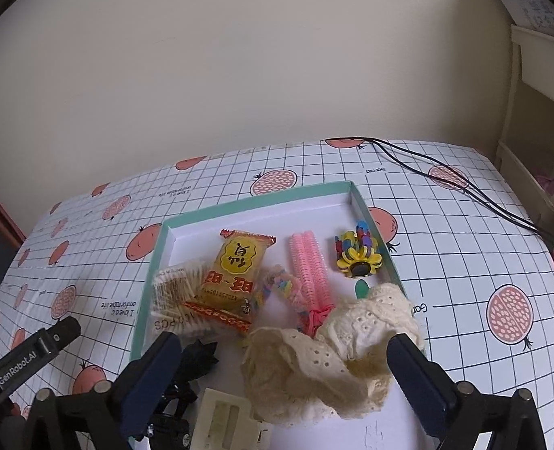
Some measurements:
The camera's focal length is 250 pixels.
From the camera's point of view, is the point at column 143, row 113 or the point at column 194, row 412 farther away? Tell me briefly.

The point at column 143, row 113.

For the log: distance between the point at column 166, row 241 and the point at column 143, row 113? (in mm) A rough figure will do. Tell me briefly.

Around 343 mm, point to point.

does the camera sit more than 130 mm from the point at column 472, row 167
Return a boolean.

True

